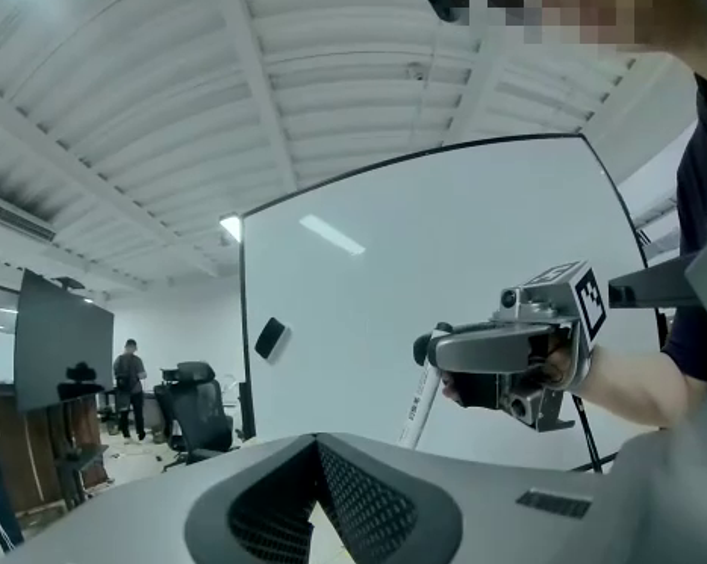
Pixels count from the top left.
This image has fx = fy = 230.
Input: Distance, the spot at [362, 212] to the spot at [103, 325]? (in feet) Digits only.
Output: 7.3
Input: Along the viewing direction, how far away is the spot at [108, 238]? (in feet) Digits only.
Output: 6.8
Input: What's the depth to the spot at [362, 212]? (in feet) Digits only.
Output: 2.1
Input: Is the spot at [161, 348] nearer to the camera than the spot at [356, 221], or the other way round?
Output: spot at [356, 221]
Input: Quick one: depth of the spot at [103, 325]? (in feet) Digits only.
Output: 4.0
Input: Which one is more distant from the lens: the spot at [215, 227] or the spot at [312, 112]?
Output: spot at [215, 227]
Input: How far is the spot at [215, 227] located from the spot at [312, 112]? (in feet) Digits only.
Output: 6.5
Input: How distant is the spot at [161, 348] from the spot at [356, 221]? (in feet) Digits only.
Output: 14.5
